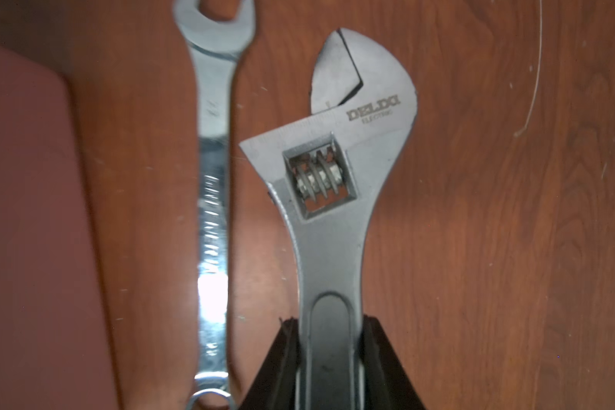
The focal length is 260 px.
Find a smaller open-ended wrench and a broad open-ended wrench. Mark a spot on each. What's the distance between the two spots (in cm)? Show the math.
Smaller open-ended wrench: pixel (217, 42), depth ≈ 14.4 cm
Broad open-ended wrench: pixel (322, 162), depth ≈ 8.9 cm
Gap in the image plane ≈ 9.2 cm
Depth gap = 14.4 - 8.9 = 5.5 cm
Total distance = √(gap in the image plane² + depth gap²) = √(9.2² + 5.5²) = 10.7 cm
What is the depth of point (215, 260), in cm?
15.8
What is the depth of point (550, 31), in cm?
17.2
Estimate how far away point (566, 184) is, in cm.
18.4
